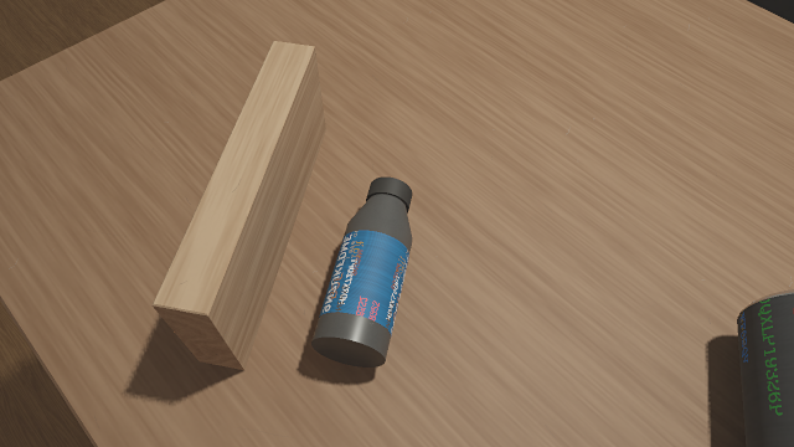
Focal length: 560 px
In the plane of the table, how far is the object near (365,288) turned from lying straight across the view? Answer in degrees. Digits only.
78
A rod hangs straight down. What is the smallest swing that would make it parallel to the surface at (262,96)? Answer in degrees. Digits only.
90
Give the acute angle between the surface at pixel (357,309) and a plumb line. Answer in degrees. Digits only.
84
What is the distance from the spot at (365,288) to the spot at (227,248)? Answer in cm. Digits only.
8
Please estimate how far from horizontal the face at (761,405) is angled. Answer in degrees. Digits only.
81
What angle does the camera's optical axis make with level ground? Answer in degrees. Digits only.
57
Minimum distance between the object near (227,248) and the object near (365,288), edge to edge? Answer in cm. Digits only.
4
